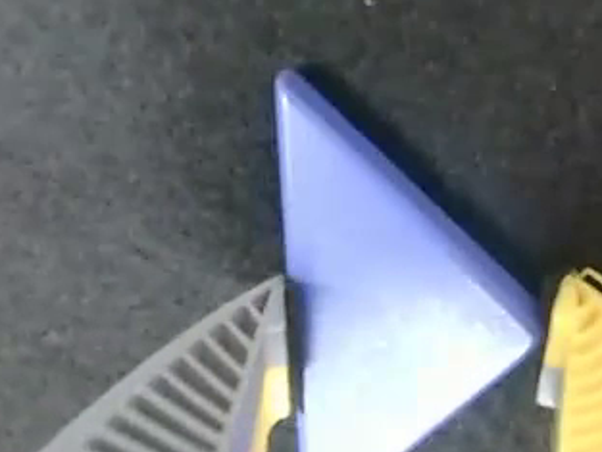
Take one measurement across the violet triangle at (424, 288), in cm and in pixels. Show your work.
Real size ≈ 2.7 cm
Edge pixels: (300, 298), (517, 282)
Apparent size = √((517 - 300)² + (298 - 282)²) = 218 px
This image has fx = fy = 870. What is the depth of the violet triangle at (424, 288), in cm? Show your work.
Depth = focal length × real size / apparent size = 870 × 2.7 / 218 = 10.8 cm
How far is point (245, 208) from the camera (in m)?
0.107
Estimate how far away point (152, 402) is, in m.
0.097
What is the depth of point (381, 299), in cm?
11.0
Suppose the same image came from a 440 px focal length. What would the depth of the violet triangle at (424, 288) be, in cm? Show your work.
Depth = focal length × real size / apparent size = 440 × 2.7 / 218 = 5.4 cm
